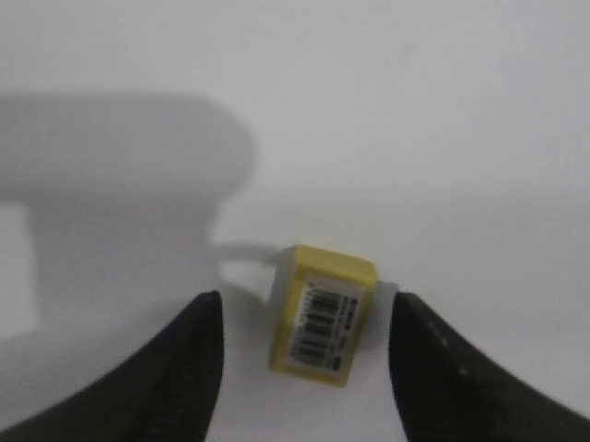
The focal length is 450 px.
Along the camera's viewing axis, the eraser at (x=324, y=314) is 11 cm out.
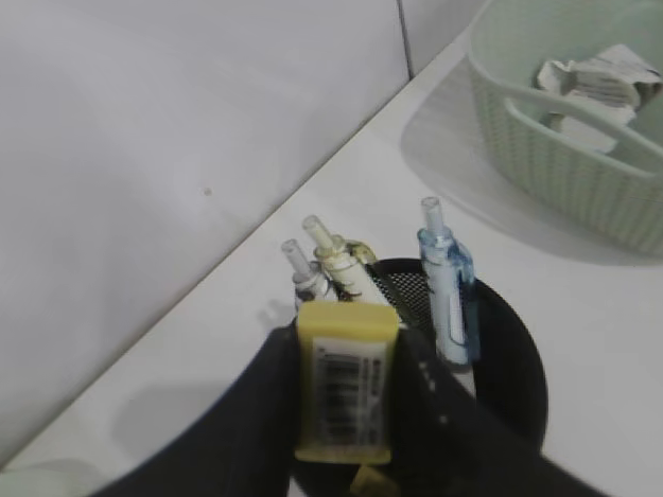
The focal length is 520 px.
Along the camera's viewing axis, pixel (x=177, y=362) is 29 cm out.
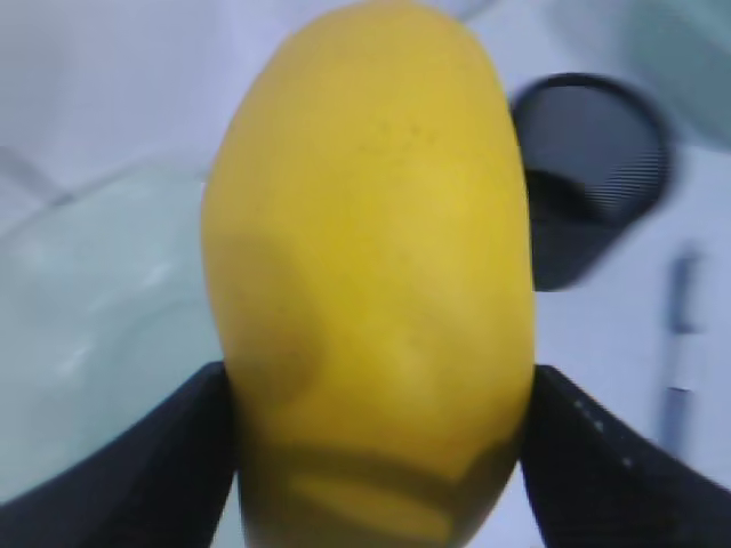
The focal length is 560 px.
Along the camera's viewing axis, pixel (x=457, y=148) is 9 cm out.
